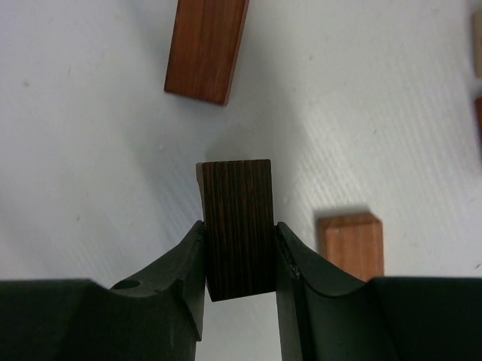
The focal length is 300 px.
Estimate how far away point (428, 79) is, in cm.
14.0
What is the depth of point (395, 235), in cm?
15.9
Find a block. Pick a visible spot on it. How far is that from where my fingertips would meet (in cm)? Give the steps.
Where the fingertips would meet: at (240, 229), depth: about 14.9 cm
Block: at (236, 197), depth: about 12.3 cm
Forward = object depth - fingertip depth = 12.3 - 14.9 = -2.6 cm
Right of the fingertips: about -0.1 cm
Down from the fingertips: about -1.7 cm
Distance = sqrt(forward^2 + right^2 + down^2) = sqrt((-2.6)^2 + (-0.1)^2 + (-1.7)^2) = 3.1 cm
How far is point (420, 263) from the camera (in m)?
0.162
